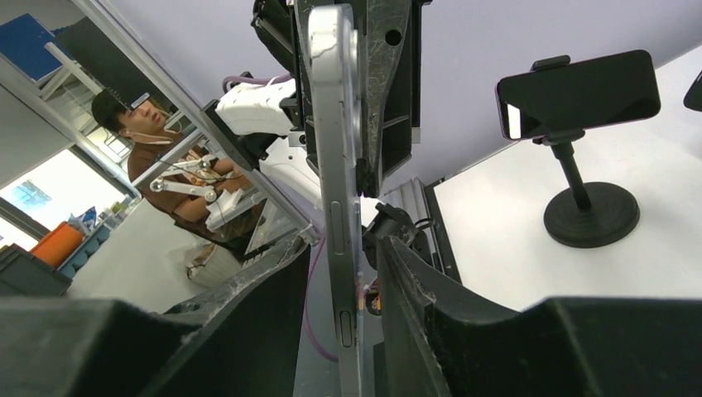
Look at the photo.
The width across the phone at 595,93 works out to 2.7 inches.
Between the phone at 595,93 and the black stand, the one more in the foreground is the phone.
